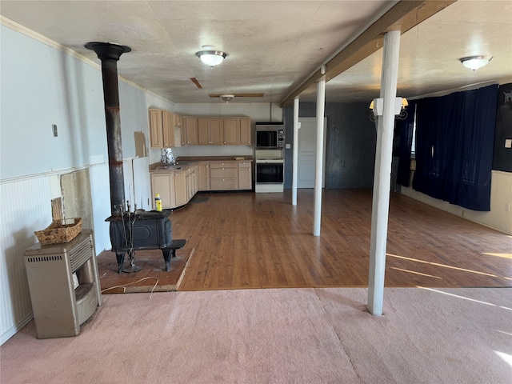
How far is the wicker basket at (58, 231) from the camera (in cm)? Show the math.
Edges: (34, 234), (82, 226)
Actual size ≈ 37.7 cm
Size in the image = √((82 − 34)² + (234 − 226)²) = 49 px
Focal length ≈ 320 px
Depth = focal length × actual size ÷ size in the image = 320 × 37.7 ÷ 49 = 246.2 cm
